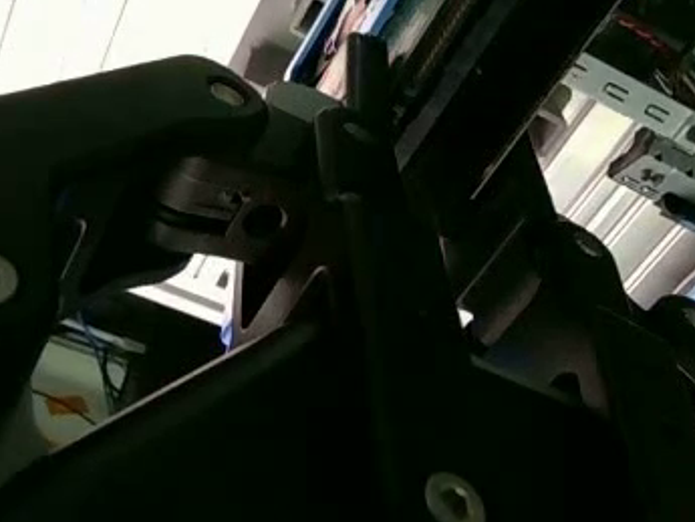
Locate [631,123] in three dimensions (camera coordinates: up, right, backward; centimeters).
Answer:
(9.3, 19.3, -53.0)

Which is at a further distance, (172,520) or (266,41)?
(266,41)

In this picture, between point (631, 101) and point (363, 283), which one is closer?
point (363, 283)

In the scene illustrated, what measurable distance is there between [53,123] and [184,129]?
16mm

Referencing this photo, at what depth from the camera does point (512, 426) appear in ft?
0.281

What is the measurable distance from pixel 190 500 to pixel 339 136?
0.193ft

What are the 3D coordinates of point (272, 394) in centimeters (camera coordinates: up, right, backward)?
(-1.3, -0.7, -7.8)

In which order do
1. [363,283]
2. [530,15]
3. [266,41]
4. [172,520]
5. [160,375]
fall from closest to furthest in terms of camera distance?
[172,520] → [363,283] → [530,15] → [266,41] → [160,375]

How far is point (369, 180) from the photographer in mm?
105

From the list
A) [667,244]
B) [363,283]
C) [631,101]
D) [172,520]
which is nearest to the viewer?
[172,520]

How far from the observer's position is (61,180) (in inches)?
3.35

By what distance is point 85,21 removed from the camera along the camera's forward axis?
1.627 ft

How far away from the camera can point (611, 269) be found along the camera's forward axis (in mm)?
121

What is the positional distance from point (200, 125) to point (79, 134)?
0.016m

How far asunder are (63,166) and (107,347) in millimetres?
1531

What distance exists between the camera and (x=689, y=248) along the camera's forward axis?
0.592 meters

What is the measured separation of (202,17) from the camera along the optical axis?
0.492m

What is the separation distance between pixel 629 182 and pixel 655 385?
13.36 inches

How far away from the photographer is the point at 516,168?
13.8 centimetres

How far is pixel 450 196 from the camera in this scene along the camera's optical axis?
0.139 metres

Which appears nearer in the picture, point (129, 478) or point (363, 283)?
point (129, 478)

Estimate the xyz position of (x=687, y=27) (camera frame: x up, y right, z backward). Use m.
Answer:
(0.123, 0.181, -0.406)

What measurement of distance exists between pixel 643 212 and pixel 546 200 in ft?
1.568
